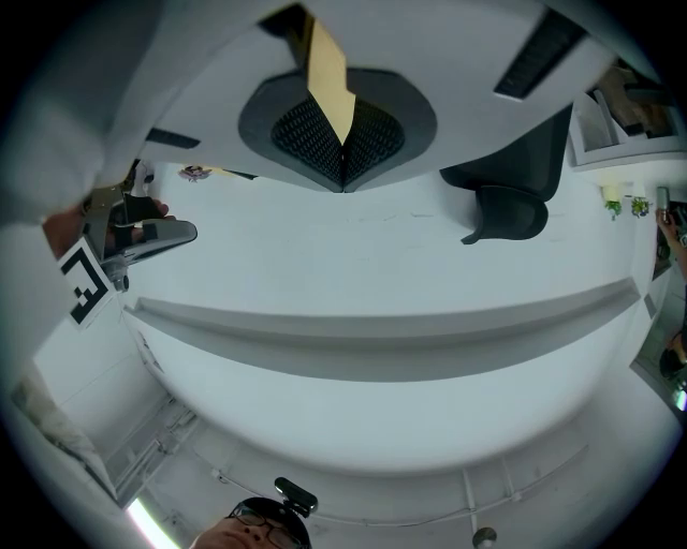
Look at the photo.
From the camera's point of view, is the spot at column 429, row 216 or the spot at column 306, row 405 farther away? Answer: The spot at column 306, row 405 is further.
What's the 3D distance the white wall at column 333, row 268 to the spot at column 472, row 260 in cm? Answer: Just about 48.3 cm.
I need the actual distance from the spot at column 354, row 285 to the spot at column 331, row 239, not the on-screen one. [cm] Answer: Looks like 17.8 cm.
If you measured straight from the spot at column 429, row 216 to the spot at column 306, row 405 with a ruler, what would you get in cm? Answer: My estimate is 86.0 cm.
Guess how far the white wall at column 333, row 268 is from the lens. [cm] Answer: That's 55.8 cm.
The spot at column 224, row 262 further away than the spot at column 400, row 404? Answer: yes
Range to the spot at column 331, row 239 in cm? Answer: Looks like 53.2 cm.
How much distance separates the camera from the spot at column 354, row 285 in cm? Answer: Its depth is about 56.1 cm.
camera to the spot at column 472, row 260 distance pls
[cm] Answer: It's 46.5 cm away.
